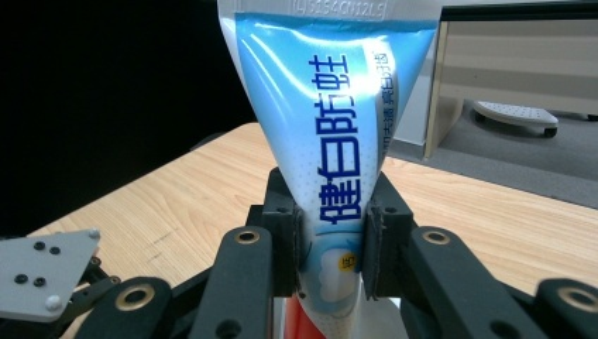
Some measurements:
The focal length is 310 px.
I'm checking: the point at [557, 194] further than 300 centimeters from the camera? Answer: no
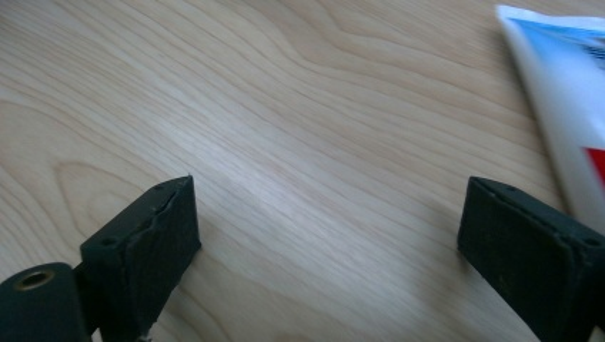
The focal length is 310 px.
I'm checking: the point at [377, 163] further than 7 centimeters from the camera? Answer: yes
